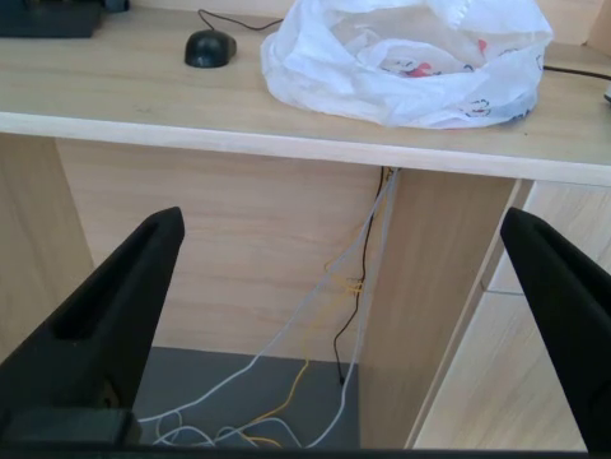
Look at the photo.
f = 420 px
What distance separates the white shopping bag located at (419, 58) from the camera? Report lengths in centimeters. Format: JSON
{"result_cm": 54.7}
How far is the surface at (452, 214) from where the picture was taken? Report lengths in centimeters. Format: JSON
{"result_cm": 54.0}
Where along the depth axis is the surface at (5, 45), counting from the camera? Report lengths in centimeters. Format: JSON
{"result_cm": 52.3}
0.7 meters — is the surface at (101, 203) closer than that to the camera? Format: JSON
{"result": false}
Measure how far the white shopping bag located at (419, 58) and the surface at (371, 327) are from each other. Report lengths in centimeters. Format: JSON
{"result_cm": 69.7}
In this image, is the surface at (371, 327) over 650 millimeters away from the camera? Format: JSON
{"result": true}
